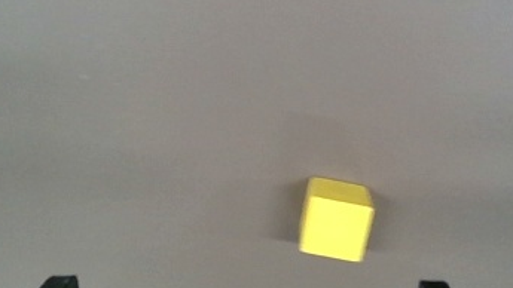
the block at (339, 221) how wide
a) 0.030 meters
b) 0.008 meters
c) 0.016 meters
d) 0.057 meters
d
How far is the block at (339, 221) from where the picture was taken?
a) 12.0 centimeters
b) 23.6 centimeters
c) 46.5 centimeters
c
